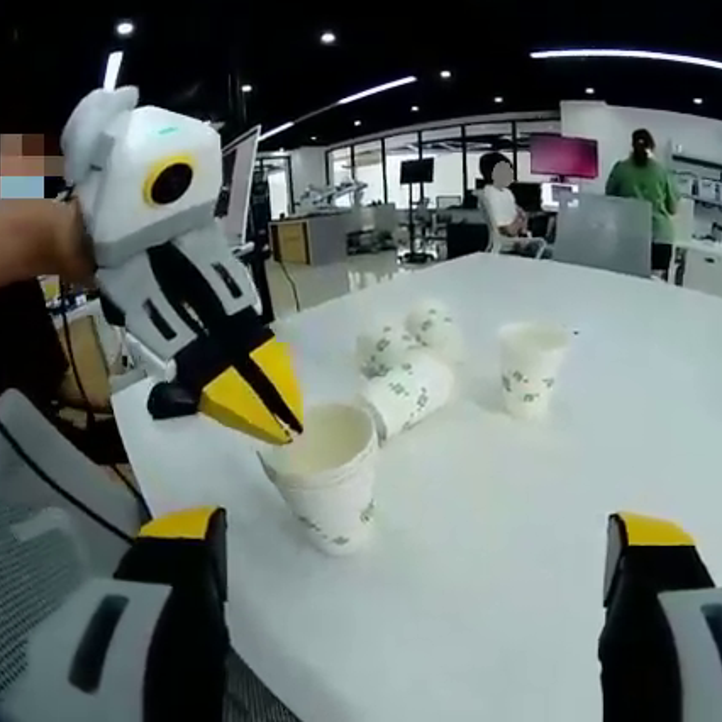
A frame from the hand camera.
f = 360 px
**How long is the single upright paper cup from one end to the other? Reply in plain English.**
About 4.0 inches, I think.

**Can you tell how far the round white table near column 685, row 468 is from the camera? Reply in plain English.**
Approximately 10.0 inches.

